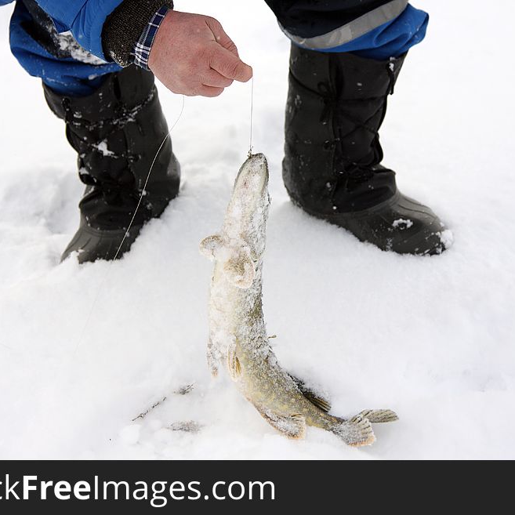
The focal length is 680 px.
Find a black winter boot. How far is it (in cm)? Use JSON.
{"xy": [350, 153], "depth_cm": 114.8}
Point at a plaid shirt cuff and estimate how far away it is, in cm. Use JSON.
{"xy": [148, 38], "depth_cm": 76.9}
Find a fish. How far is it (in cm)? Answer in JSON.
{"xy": [249, 323], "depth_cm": 84.8}
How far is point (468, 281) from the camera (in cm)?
110.1
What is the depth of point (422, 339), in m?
1.021
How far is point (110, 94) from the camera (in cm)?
106.1
